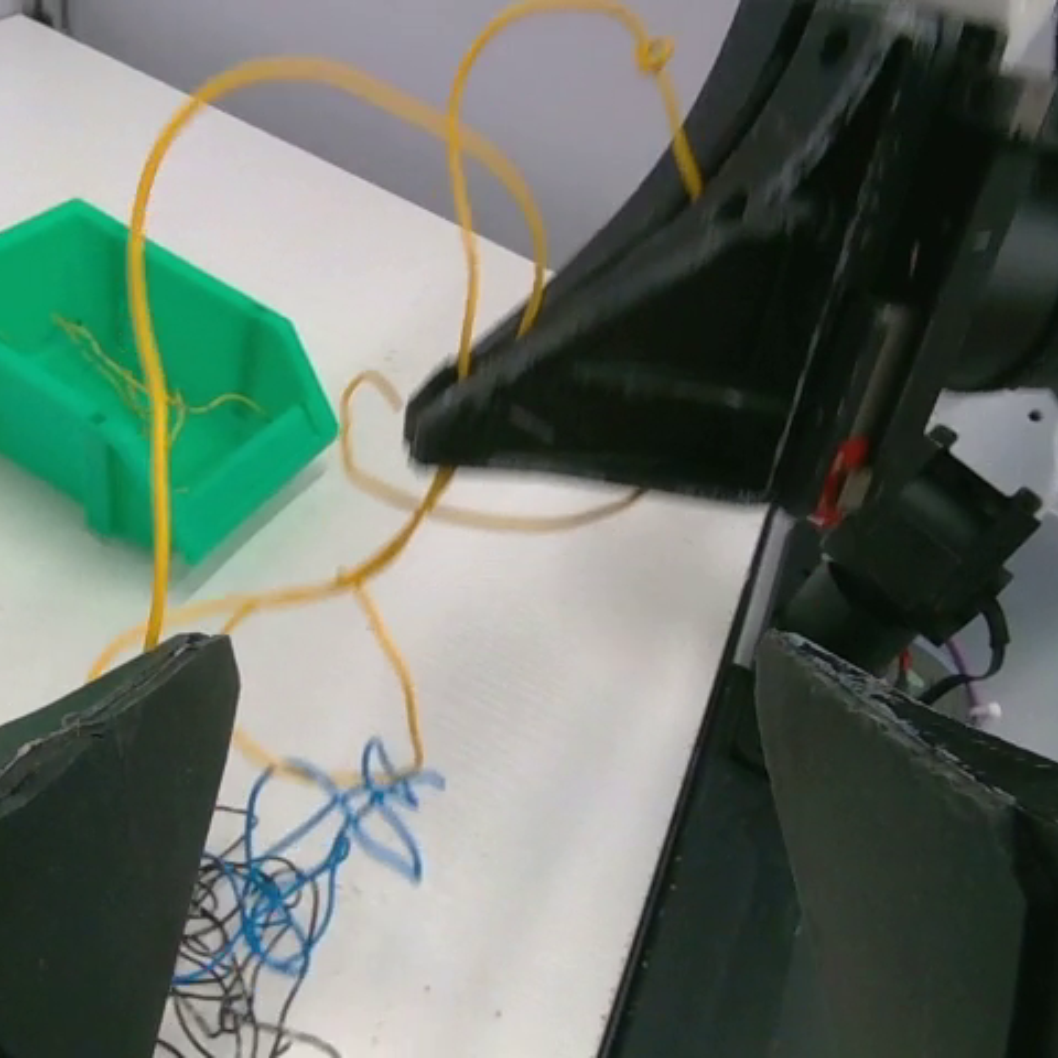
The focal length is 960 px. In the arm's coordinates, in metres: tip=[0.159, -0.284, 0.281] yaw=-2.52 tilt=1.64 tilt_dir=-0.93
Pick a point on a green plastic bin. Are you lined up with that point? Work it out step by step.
Green plastic bin: pixel (12, 298)
Going straight down, the gripper lands: below the picture
Offset right in the picture: about -0.200 m
Offset up in the picture: about 0.332 m
Picture right, in the arm's axes = (cos(yaw), sin(yaw)) = (cos(-2.52), sin(-2.52)) = (-0.813, -0.582)
Picture up, in the arm's axes = (-sin(yaw), cos(yaw)) = (0.582, -0.813)
Move = offset right * picture right + offset up * picture up = -0.200 * (-0.813, -0.582) + 0.332 * (0.582, -0.813) = (0.356, -0.154) m
Goal = tip + move = (0.159, -0.284) + (0.356, -0.154) = (0.515, -0.438) m
Length of the move = sqrt(0.356^2 + (-0.154)^2) = 0.388 m
Lined up (within 0.02 m)? 0.388 >= 0.02, so no
